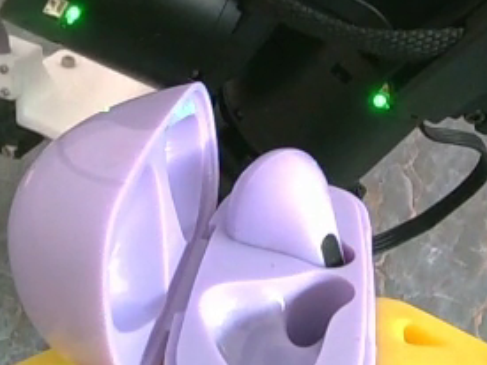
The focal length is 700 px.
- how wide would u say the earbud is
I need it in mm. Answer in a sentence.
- To grasp the earbud, the gripper must open about 12 mm.
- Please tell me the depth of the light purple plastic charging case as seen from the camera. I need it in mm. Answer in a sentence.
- Measured from the camera, the light purple plastic charging case is 69 mm away.
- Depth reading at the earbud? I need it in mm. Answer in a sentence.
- The range from the camera to the earbud is 80 mm.
